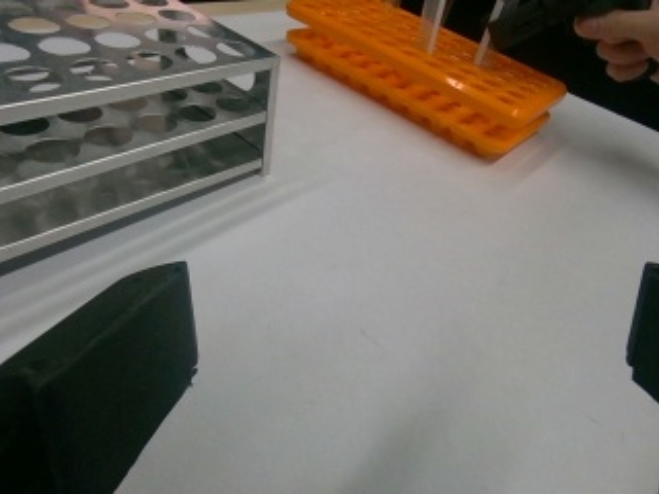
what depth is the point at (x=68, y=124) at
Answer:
19.3 centimetres.
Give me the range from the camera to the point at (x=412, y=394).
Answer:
18.6 centimetres.
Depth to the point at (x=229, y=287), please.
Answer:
21.2 centimetres.
